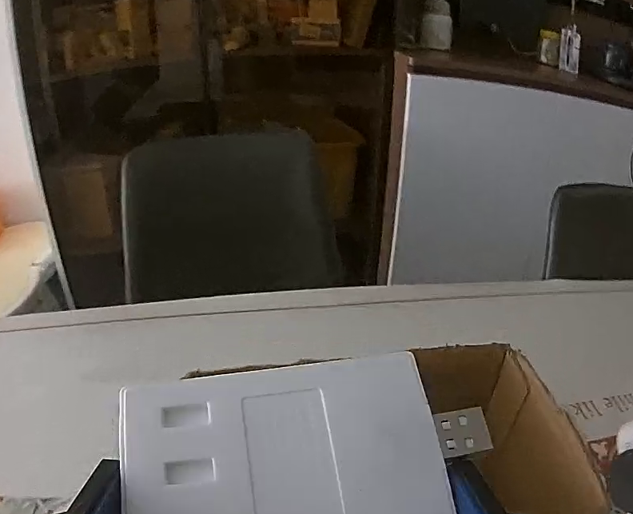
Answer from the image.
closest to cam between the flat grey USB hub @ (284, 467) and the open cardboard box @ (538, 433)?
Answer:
The flat grey USB hub, it seems.
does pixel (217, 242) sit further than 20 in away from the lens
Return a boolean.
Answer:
True
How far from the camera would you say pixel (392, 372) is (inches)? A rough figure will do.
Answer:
Around 4 in.
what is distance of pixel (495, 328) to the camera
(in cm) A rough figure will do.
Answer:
About 60 cm from the camera.
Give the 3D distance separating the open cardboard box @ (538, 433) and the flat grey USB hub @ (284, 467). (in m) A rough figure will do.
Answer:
Roughly 0.26 m.
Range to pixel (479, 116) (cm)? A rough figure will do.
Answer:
Around 102 cm.
